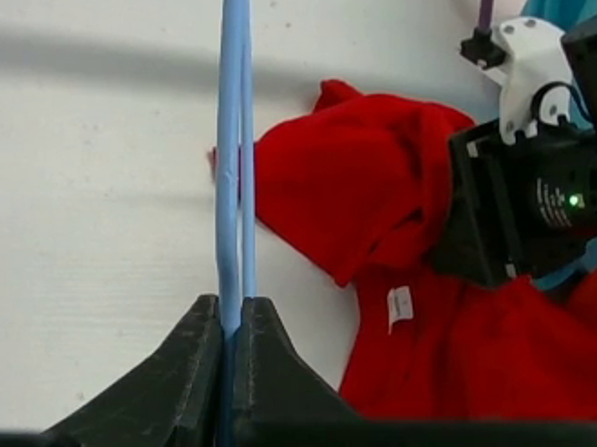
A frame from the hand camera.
Question: Find out if the spot at (x=567, y=151) is farther than 700 millimeters from the camera
True or false?
Answer: False.

Question: Find out if the spot at (x=76, y=247) is farther than 300 millimeters from the camera
True or false?
Answer: True.

Question: Find out if the spot at (x=398, y=297) is farther than 1000 millimeters from the camera
True or false?
Answer: False.

Question: Find out if the spot at (x=176, y=299) is farther than 270 millimeters from the camera
True or false?
Answer: True.

Question: Find out if the spot at (x=594, y=377) is farther than 250 millimeters from the camera
True or false?
Answer: True.

Question: Find out if the spot at (x=28, y=129) is farther than 200 millimeters from the camera
True or false?
Answer: True.

